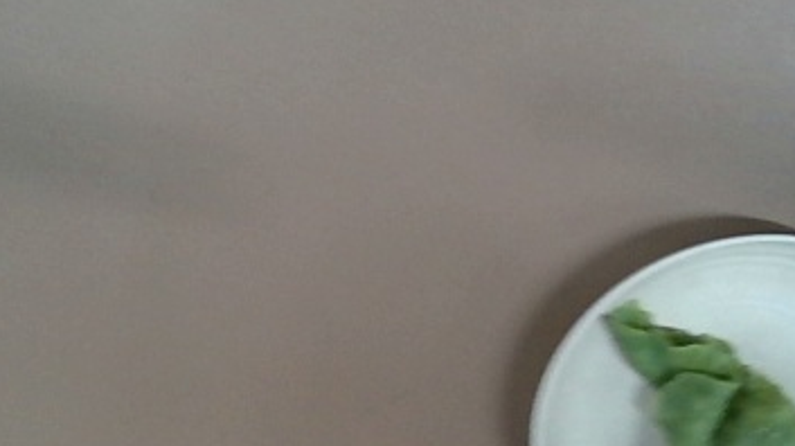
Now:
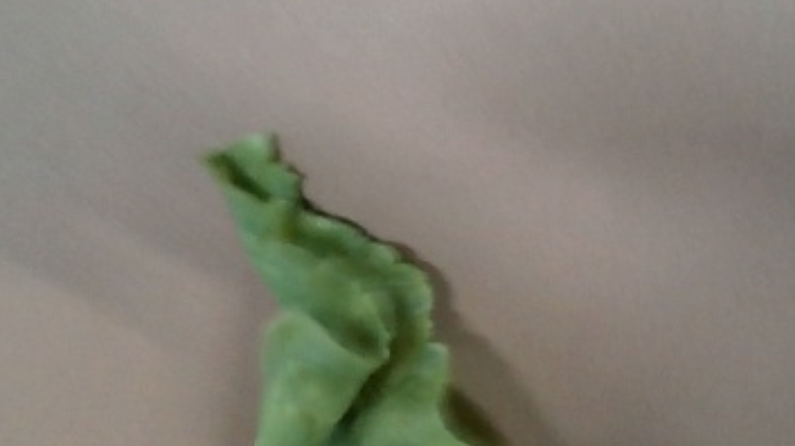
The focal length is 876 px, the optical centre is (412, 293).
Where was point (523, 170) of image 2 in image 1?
out of view
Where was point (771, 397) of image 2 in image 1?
out of view
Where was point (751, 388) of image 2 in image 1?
out of view
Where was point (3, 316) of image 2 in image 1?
out of view
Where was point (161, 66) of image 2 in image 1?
out of view
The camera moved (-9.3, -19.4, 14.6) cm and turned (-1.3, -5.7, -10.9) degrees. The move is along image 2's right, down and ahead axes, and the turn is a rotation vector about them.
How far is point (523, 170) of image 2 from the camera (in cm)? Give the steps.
Match in image 1: out of view, so can't triangulate
Depth by eye ~ 21.1 cm
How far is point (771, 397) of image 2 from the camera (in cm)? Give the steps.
Match in image 1: out of view, so can't triangulate
Depth by eye ~ 21.9 cm
